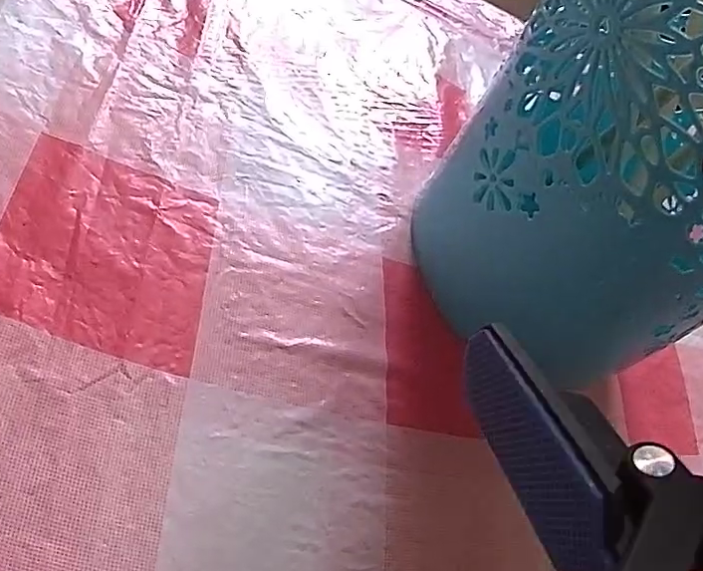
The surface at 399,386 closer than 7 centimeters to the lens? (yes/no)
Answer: No
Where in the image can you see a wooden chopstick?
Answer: I can't see the wooden chopstick here.
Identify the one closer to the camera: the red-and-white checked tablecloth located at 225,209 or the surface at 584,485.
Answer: The surface at 584,485
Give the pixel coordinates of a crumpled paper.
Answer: I don't see any crumpled paper in this image.
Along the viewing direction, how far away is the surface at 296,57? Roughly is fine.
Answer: 23 centimeters
